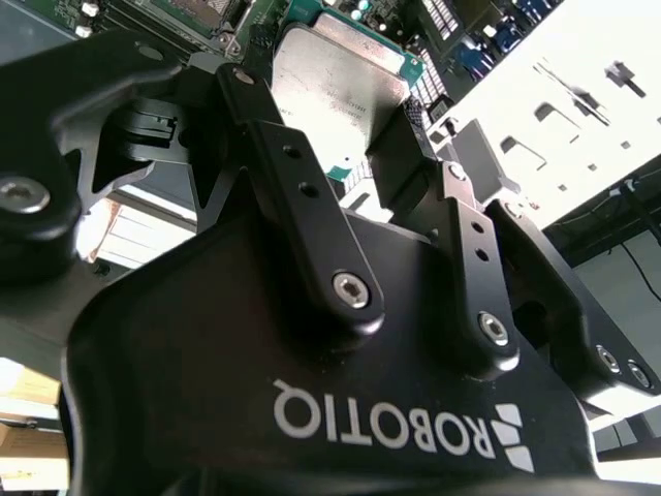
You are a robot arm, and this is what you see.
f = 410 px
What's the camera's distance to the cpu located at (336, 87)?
0.153 m
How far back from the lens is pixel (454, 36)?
0.260 m
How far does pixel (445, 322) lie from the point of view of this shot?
0.085 m
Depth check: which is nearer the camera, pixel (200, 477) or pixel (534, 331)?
pixel (200, 477)
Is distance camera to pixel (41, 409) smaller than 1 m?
no
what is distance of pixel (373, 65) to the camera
0.149 m
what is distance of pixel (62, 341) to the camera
0.061 m
